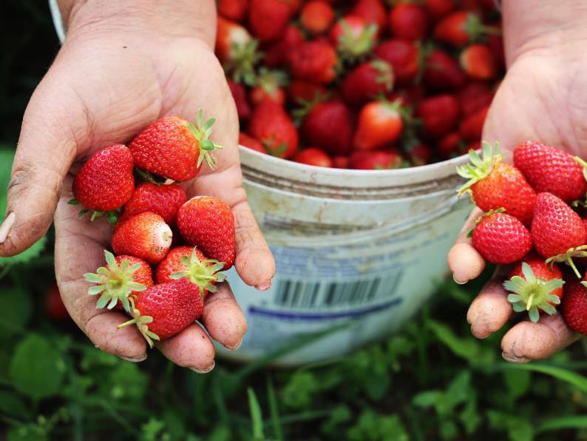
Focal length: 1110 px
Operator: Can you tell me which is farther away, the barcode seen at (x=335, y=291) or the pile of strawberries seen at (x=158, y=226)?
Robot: the barcode
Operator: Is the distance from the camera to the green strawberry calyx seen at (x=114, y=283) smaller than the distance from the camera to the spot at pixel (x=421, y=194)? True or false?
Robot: true
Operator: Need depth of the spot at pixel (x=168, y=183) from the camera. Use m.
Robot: 0.526 m
